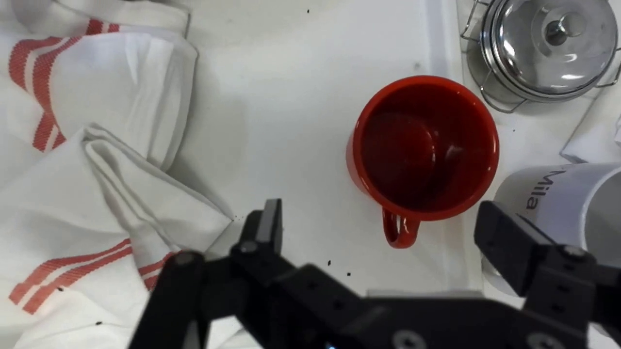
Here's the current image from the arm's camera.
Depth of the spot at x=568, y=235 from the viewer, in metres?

0.213 metres

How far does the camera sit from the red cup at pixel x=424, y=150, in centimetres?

29.2 centimetres

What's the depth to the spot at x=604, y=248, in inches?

9.4 inches

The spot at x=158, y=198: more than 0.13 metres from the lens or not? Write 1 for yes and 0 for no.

1

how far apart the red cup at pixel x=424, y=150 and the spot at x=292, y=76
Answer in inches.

5.0 inches

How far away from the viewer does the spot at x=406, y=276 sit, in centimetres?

29.7 centimetres

